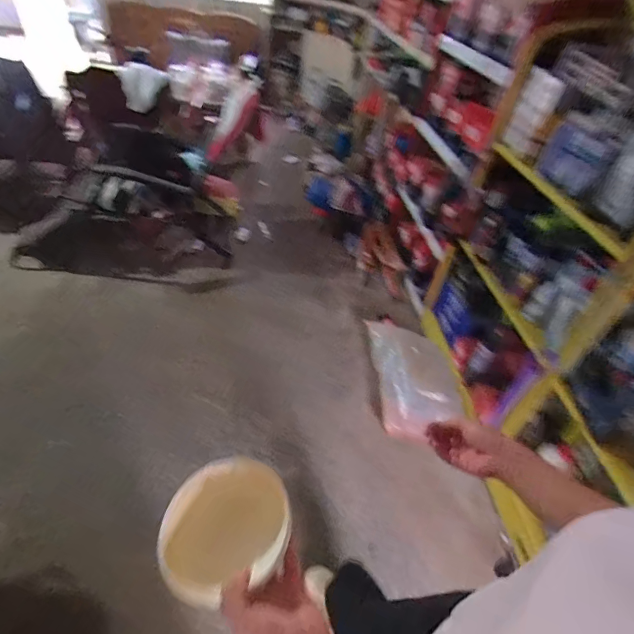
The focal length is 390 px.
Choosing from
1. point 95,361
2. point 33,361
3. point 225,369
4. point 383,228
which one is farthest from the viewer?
point 383,228

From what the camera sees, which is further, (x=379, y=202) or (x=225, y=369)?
(x=379, y=202)

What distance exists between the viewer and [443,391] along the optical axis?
1594mm

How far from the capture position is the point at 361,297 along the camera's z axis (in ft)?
6.819

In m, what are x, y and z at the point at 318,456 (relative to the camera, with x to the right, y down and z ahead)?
(0.005, 0.524, 1.481)

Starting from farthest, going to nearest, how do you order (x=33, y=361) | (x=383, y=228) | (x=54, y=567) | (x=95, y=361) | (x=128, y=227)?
(x=383, y=228) > (x=128, y=227) > (x=95, y=361) > (x=33, y=361) > (x=54, y=567)

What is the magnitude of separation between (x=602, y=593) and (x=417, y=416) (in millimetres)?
1372

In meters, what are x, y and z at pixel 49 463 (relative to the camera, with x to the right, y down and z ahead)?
(-0.889, 0.485, 1.308)

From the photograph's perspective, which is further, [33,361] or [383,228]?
[383,228]

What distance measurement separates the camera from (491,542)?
4.230 feet

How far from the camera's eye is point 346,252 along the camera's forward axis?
2.231m

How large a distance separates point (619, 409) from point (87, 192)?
220.9 centimetres

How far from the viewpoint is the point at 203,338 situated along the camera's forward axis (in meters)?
1.870

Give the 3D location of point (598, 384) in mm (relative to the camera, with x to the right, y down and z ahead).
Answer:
(740, 176, 1036)

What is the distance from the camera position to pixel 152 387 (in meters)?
1.580

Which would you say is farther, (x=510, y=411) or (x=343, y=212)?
(x=343, y=212)

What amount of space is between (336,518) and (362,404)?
0.446 m

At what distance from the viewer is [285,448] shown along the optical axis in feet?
4.875

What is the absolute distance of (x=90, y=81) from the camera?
1963mm

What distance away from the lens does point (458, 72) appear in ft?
6.055

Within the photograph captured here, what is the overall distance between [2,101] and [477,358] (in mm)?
2609

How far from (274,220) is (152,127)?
0.832m

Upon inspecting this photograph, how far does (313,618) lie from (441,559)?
1069 millimetres
